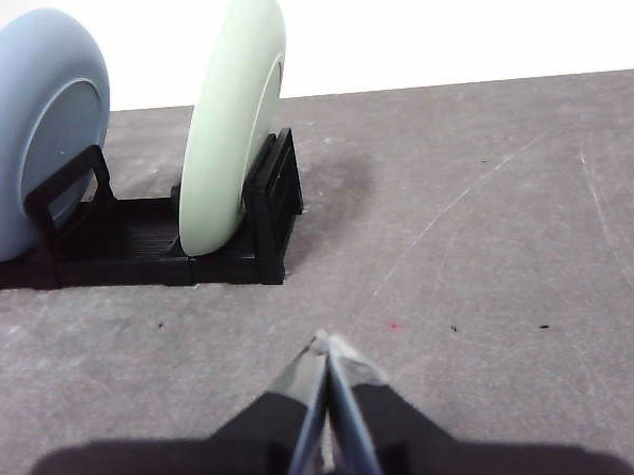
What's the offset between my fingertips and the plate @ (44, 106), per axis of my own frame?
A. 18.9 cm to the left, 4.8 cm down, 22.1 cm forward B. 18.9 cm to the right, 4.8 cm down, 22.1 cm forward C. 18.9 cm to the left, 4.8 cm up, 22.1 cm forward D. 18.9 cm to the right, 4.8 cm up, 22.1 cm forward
C. 18.9 cm to the left, 4.8 cm up, 22.1 cm forward
